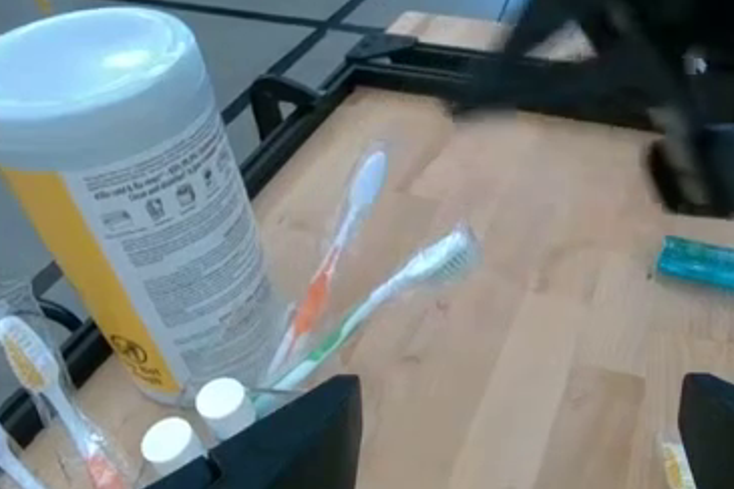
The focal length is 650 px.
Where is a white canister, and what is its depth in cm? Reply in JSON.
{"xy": [83, 97], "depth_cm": 27.0}
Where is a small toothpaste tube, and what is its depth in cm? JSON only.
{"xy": [730, 268], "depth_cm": 45.1}
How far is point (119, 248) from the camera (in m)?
0.31
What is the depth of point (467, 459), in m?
0.38
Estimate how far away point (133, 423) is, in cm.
40.6
